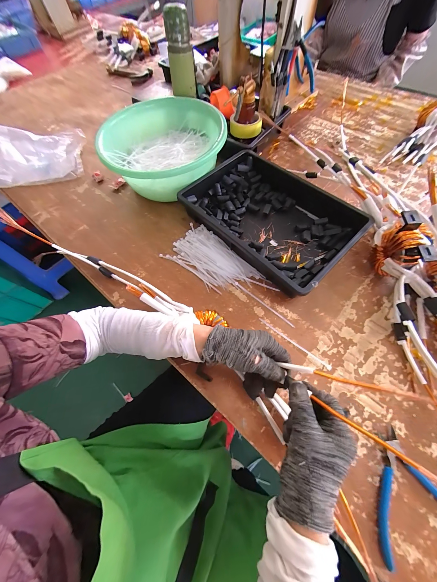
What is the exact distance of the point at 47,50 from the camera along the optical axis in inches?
45.00

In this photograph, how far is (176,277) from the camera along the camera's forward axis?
0.448m

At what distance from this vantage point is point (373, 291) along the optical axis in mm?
410

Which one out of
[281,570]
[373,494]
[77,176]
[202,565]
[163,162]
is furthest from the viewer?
[77,176]

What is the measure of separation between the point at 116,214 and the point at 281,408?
58.5 centimetres

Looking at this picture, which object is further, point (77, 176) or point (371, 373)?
point (77, 176)

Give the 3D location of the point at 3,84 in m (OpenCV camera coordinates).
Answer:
(-0.912, -0.875, 0.851)

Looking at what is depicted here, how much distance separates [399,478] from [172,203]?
2.243 ft

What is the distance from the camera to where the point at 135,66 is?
0.883 meters

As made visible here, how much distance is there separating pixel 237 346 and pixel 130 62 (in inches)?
52.45

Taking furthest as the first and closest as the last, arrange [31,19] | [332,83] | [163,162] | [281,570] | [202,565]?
[31,19] → [332,83] → [163,162] → [202,565] → [281,570]

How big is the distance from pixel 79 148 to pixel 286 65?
65.2cm

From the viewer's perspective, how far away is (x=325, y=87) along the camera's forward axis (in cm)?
75.8

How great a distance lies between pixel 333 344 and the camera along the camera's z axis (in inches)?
14.56

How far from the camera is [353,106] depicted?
0.706 metres

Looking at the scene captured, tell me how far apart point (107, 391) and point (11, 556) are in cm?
103.6

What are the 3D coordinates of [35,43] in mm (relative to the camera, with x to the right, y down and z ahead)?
(-982, -1331, 1080)

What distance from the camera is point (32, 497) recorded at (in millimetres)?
190

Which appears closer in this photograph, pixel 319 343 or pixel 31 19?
pixel 319 343

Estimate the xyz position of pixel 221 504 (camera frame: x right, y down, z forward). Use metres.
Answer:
(0.007, 0.456, 0.429)

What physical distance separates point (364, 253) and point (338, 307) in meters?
0.156

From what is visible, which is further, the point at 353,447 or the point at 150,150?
the point at 150,150

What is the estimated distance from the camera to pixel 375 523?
268 mm
